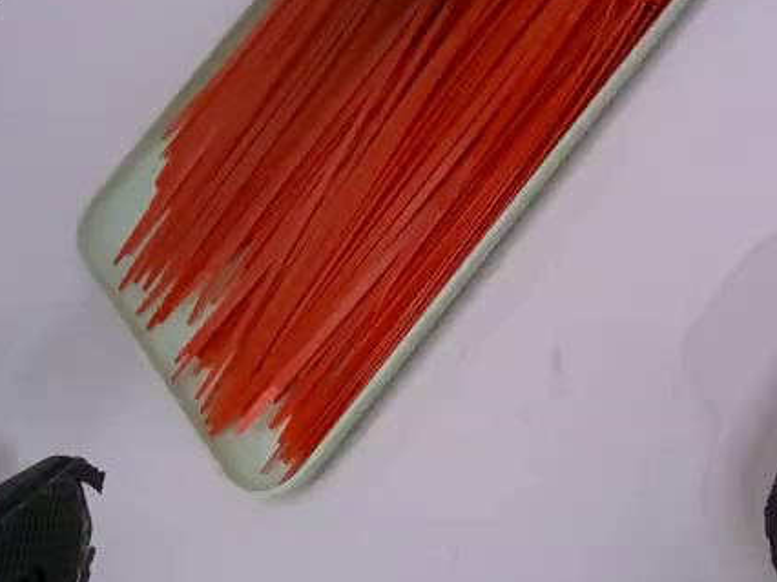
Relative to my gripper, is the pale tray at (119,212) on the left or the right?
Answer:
left
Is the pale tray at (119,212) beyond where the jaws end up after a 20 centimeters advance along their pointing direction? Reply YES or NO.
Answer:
YES
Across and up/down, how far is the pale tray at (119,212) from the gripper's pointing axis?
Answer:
19.8 centimeters to the left / 11.2 centimeters down
